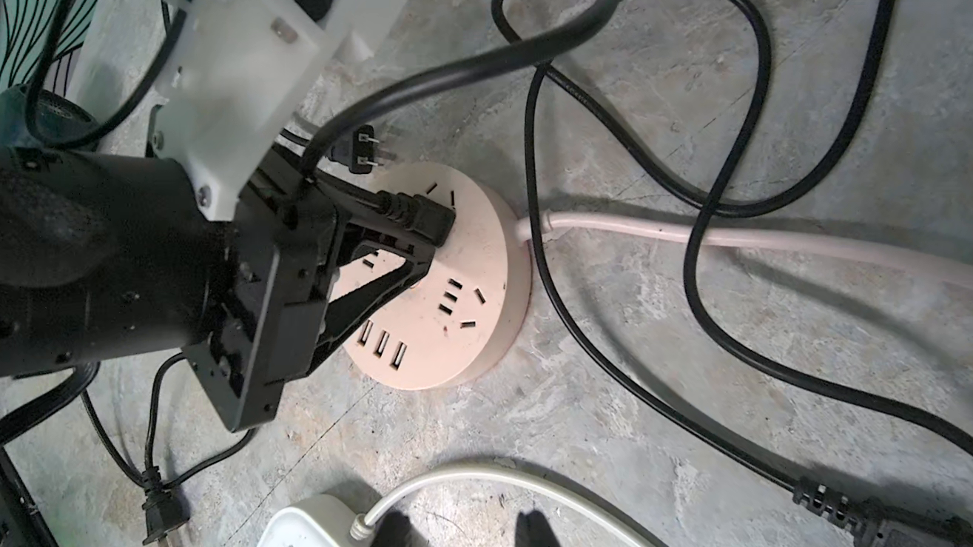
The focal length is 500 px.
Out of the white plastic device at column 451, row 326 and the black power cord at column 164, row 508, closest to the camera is the white plastic device.
